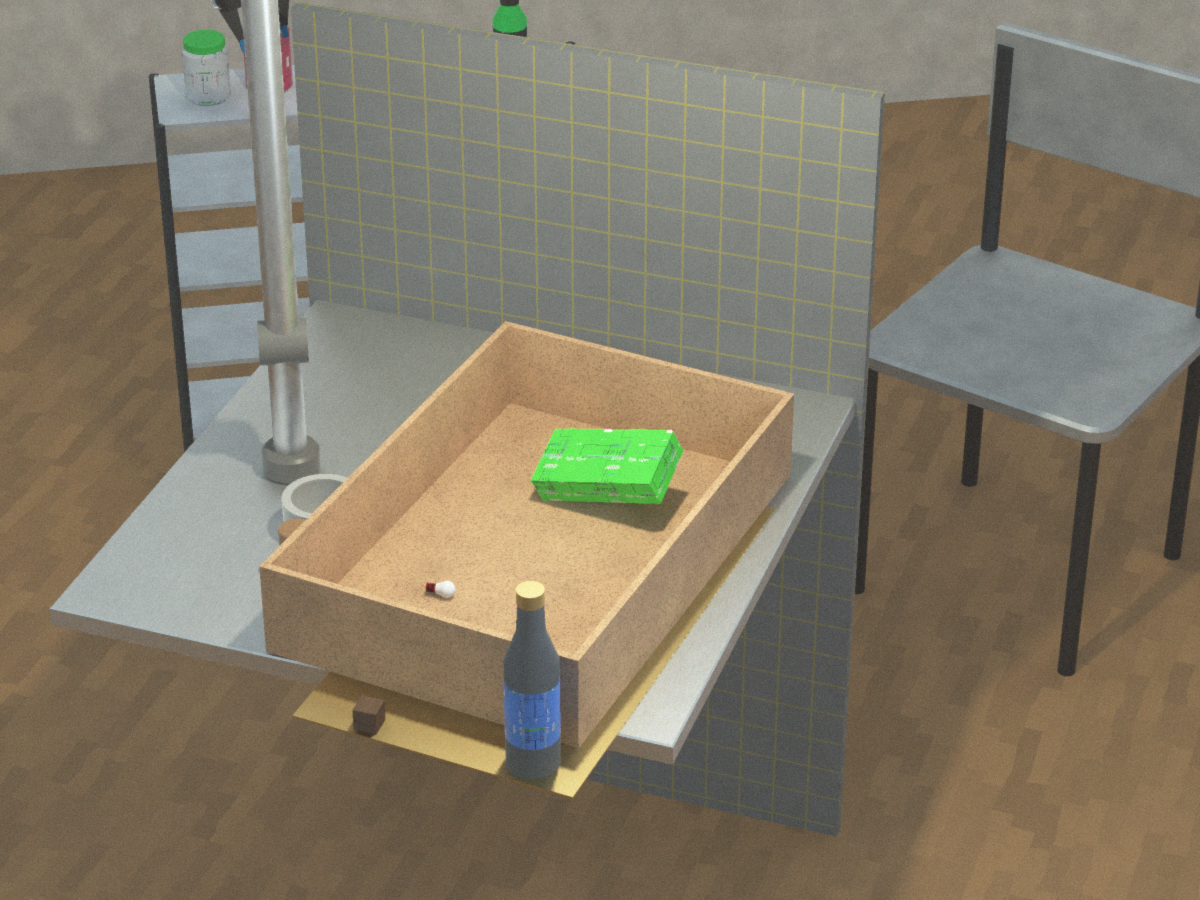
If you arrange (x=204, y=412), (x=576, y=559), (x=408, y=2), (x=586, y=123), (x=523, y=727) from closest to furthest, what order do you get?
(x=523, y=727) < (x=576, y=559) < (x=586, y=123) < (x=204, y=412) < (x=408, y=2)

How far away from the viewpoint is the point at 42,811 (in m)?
4.215

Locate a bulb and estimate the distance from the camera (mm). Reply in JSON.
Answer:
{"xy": [441, 588], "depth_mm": 3374}

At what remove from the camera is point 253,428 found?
3.702 m

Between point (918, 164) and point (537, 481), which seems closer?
point (537, 481)

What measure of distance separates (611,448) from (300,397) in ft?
1.281

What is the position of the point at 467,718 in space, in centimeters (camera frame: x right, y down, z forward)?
(-14.7, 29.8, 320.0)

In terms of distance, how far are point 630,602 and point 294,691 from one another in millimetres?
1373

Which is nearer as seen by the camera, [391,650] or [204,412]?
[391,650]

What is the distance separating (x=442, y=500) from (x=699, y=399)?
34.6 cm

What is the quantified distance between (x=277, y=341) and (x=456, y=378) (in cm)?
23.2

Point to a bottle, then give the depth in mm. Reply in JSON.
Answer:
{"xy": [531, 690], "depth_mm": 3046}

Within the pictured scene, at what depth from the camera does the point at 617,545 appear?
11.397 feet

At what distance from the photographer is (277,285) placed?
346.3 centimetres

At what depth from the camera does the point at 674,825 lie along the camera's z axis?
4.189 metres

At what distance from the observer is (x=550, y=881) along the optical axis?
160.95 inches

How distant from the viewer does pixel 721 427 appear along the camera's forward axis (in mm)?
3607

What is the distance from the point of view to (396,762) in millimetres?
4309

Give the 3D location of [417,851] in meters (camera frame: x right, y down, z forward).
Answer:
(-0.262, 0.577, 4.142)
